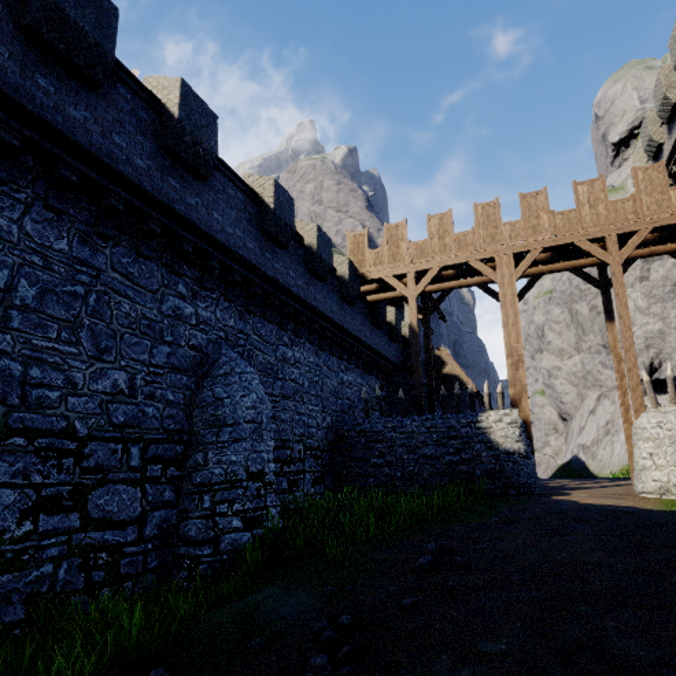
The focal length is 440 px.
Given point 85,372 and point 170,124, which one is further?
point 170,124

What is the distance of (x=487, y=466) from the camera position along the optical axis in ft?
50.4

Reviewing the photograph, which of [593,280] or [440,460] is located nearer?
[440,460]

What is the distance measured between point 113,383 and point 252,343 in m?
5.15

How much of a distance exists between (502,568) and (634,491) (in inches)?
442

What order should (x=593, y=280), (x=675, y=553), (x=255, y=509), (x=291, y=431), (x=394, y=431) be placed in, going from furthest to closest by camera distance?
(x=593, y=280) → (x=394, y=431) → (x=291, y=431) → (x=255, y=509) → (x=675, y=553)

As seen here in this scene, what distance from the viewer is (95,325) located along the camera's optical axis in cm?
907

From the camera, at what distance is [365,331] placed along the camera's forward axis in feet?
72.8

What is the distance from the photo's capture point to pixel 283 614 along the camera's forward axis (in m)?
6.37

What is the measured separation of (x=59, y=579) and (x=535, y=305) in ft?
242

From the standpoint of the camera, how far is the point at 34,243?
27.2 ft

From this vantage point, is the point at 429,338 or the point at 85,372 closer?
the point at 85,372

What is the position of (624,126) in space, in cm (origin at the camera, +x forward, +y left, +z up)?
(5956, -3917, 2861)

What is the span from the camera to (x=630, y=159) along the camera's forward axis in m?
57.2

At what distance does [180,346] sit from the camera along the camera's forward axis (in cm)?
1108

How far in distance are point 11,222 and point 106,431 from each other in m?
4.00

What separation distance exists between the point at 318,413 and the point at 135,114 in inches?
440

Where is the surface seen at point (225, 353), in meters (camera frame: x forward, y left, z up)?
(12.18, 3.03, -0.45)

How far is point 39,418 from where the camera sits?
307 inches

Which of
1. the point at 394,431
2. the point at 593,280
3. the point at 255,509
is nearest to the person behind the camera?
the point at 255,509

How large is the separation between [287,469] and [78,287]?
28.1 ft

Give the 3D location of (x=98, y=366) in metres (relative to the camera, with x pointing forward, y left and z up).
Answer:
(8.98, 4.70, -0.60)

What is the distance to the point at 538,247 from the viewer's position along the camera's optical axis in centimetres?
1763
